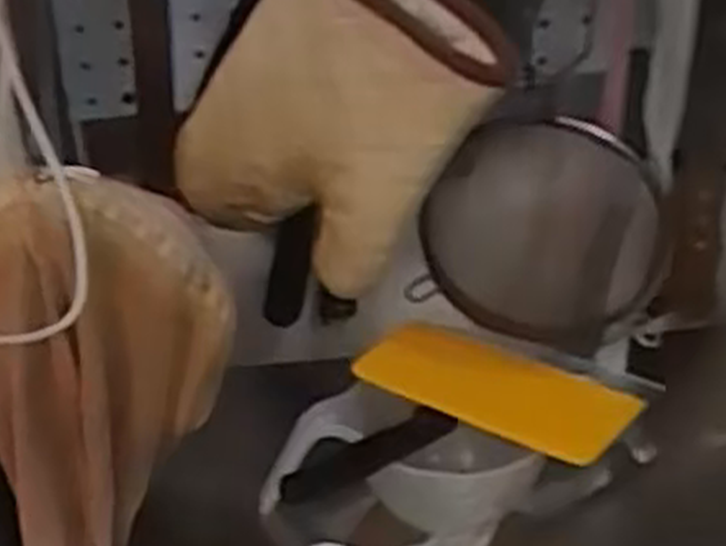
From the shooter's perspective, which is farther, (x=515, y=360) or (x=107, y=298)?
(x=515, y=360)

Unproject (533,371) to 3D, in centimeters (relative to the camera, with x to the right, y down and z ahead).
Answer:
(10.6, 6.3, 76.0)

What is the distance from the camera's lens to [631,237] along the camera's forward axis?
2.427ft

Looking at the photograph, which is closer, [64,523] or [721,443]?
[64,523]

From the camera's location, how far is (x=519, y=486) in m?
0.695

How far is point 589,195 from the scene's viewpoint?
28.60 inches

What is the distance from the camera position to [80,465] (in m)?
0.679

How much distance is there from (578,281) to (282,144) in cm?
24.7

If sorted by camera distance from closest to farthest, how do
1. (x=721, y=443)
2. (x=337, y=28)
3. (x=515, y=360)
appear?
(x=337, y=28) < (x=515, y=360) < (x=721, y=443)

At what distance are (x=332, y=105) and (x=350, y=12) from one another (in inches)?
1.98

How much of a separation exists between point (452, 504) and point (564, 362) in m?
0.127

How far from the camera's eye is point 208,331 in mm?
682

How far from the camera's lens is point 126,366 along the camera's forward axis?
2.194 feet

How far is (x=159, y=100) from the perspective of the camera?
81.8 centimetres

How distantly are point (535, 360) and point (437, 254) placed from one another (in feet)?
0.395

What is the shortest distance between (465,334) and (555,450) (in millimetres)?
122

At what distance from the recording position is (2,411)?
67.1 cm

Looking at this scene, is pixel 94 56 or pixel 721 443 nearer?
pixel 94 56

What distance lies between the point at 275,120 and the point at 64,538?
0.909 feet

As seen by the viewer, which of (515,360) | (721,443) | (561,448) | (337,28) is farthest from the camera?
(721,443)

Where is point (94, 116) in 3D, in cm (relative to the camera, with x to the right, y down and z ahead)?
(-19.0, -11.1, 82.8)

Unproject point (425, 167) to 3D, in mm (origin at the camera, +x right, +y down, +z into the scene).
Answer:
(31, -53, 612)

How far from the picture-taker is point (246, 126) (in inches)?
26.82
